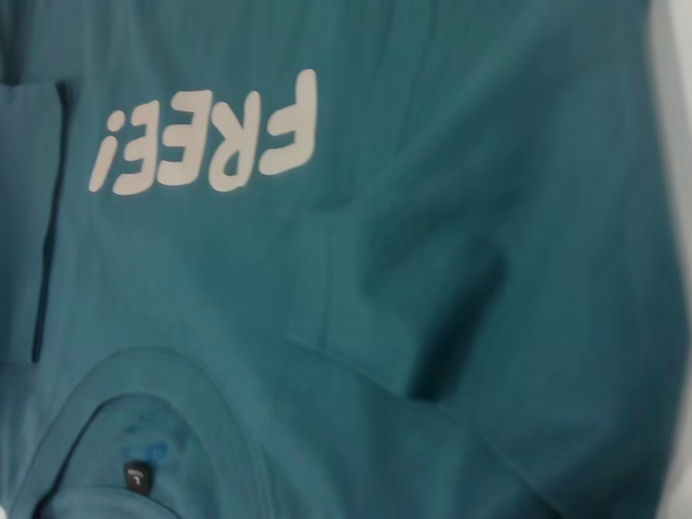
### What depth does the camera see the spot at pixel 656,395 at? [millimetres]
191 mm

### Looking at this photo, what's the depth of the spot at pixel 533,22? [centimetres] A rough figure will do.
24 cm

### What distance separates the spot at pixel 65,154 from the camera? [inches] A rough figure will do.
17 in

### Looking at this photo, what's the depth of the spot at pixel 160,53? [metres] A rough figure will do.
0.38 m

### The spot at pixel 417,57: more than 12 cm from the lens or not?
yep

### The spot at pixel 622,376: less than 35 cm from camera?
yep

